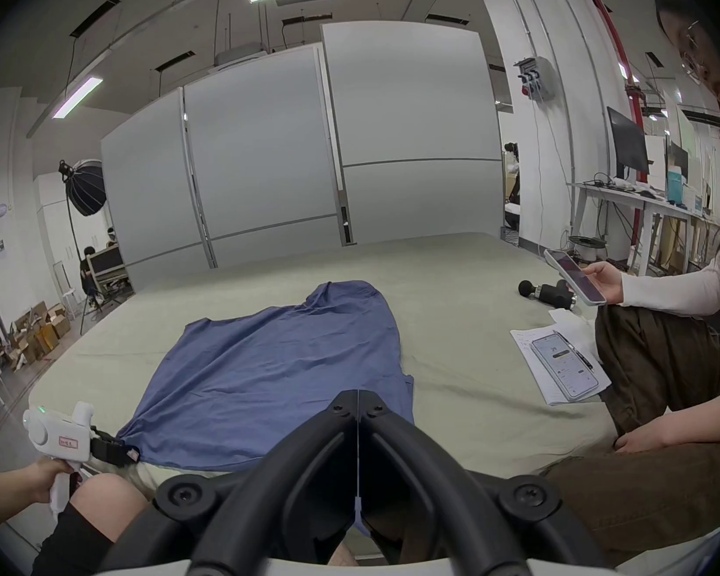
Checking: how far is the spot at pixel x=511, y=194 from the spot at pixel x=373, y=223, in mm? about 2798 millimetres
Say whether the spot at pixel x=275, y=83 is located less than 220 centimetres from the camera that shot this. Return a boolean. true
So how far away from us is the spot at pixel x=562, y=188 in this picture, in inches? about 61.1 inches
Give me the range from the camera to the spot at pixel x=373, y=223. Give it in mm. about 1625 millimetres
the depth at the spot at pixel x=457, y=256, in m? about 0.931 metres
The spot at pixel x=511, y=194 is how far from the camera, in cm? about 311.3 centimetres
